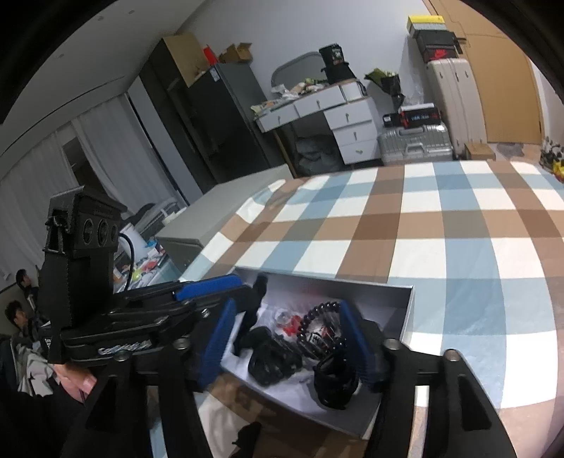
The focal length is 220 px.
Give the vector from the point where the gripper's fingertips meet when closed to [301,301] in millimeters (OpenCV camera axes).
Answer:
(12, 18, 73)

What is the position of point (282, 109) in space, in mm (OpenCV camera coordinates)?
(-41, -1083, 1509)

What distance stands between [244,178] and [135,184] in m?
2.877

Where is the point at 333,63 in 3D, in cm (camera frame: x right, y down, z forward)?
(32.8, -128.6, 111.8)

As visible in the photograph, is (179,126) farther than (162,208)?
Yes

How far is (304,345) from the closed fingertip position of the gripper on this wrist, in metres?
0.053

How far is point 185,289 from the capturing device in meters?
0.160

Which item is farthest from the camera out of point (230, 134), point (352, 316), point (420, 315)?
point (230, 134)

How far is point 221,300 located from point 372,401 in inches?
5.12

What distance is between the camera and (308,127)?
193.6 centimetres

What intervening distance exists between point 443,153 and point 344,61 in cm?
94.0

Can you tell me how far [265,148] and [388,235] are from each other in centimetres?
187.0

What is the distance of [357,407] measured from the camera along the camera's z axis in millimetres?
118

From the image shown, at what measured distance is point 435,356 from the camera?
0.065 metres

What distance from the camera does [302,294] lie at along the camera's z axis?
0.193m

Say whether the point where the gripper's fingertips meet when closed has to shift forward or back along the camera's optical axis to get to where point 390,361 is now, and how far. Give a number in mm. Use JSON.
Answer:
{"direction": "back", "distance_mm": 63}

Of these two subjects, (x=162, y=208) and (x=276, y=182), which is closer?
(x=276, y=182)

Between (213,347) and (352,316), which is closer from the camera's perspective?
(213,347)

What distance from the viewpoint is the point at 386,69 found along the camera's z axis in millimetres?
1238

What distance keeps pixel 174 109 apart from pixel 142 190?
1.348 m

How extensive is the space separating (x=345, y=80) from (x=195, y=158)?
6.527ft

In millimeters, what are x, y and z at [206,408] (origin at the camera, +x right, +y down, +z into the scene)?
(-82, 167, 162)

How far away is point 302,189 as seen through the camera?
1.664 ft

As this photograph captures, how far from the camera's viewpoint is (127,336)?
0.080 m

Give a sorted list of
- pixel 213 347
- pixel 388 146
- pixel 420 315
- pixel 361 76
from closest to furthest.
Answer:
pixel 213 347
pixel 420 315
pixel 388 146
pixel 361 76

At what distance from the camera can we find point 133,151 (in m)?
2.458

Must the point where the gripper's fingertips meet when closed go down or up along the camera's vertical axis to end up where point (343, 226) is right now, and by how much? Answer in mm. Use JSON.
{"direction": "up", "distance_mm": 64}
